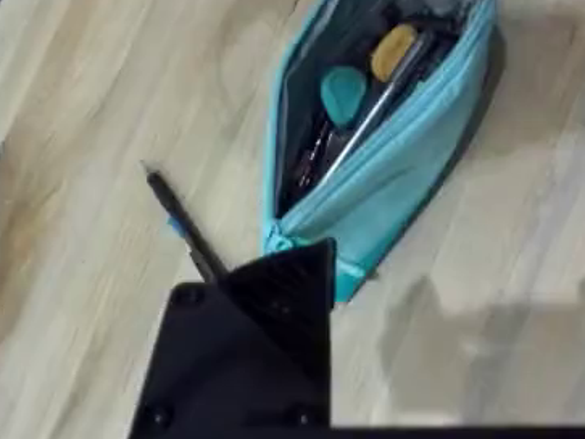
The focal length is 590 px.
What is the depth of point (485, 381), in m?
0.369
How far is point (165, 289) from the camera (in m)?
0.456
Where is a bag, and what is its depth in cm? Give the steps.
Pixel: (356, 210)
Endpoints: (278, 78), (451, 160)
Apparent size = sqrt((451 - 278)**2 + (160 - 78)**2) = 191 px
Real size ~ 11.9 cm
Distance = focal length * real size / apparent size = 590 * 11.9 / 191 = 36.8 cm
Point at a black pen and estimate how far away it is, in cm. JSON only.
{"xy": [205, 259], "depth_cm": 44.4}
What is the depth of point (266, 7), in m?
0.482
